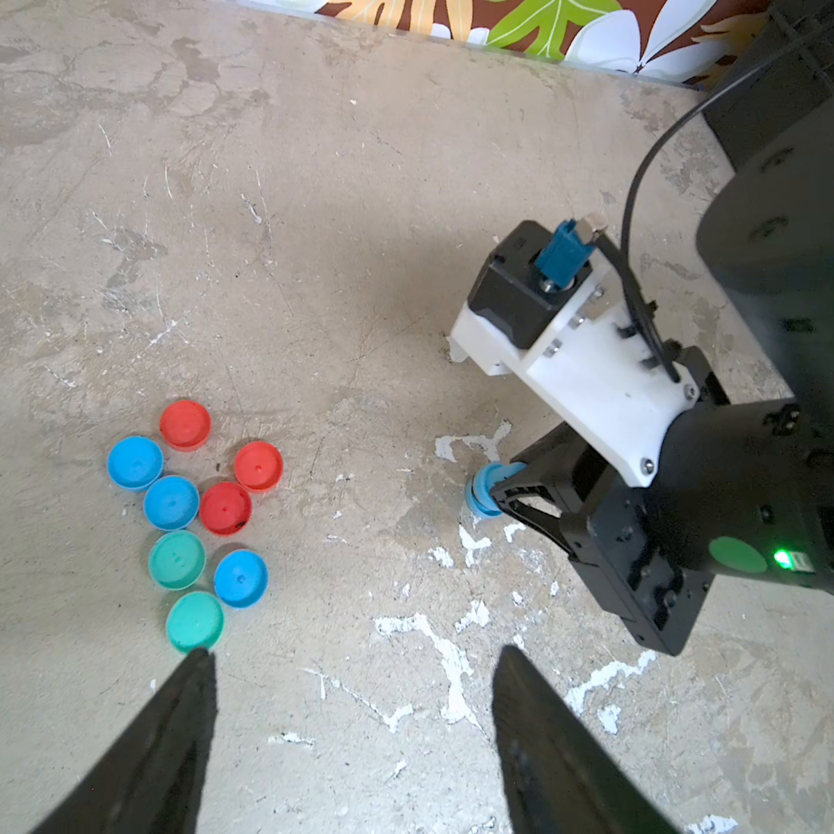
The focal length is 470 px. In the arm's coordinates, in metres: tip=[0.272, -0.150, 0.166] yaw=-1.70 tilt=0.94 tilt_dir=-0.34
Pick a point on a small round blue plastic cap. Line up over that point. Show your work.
Small round blue plastic cap: pixel (242, 571)
Spot straight below the gripper: (273, 659)
Error right in the image ≈ -0.019 m
Error up in the image ≈ 0.038 m
Image right, in the arm's axes = (cos(yaw), sin(yaw)) = (cos(-1.70), sin(-1.70)) = (-0.129, -0.992)
Image up, in the arm's axes = (-sin(yaw), cos(yaw)) = (0.992, -0.129)
Move = error right × image right + error up × image up = -0.019 × (-0.129, -0.992) + 0.038 × (0.992, -0.129) = (0.040, 0.014) m
Target = tip + move = (0.272, -0.150) + (0.040, 0.014) = (0.312, -0.136) m
Length of the move = √(0.040² + 0.014²) = 0.042 m
Lined up before moving (within 0.02 m)? 0.042 ≥ 0.02, so no
